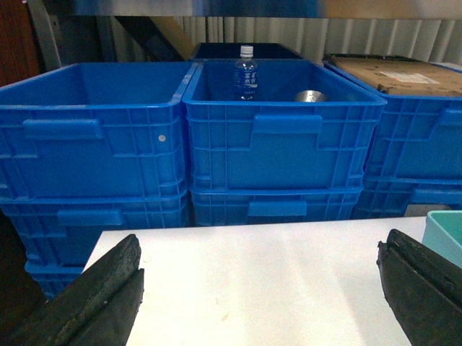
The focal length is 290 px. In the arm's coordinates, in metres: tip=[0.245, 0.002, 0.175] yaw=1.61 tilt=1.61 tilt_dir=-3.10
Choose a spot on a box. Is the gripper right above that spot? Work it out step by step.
Box: at (446, 234)
Where the gripper would land: below the picture
Gap right in the picture: about 0.234 m
Gap up in the picture: about 0.186 m
Picture right, in the arm's axes = (cos(yaw), sin(yaw)) = (cos(1.61), sin(1.61)) = (-0.039, 0.999)
Picture up, in the arm's axes = (-sin(yaw), cos(yaw)) = (-0.999, -0.039)
Move = gap right * picture right + gap up * picture up = 0.234 * (-0.039, 0.999) + 0.186 * (-0.999, -0.039) = (-0.195, 0.227) m
Target = tip + move = (0.245, 0.002) + (-0.195, 0.227) = (0.050, 0.229) m
Length of the move = sqrt((-0.195)^2 + 0.227^2) = 0.299 m
Lined up (within 0.02 m)? 0.299 >= 0.02, so no
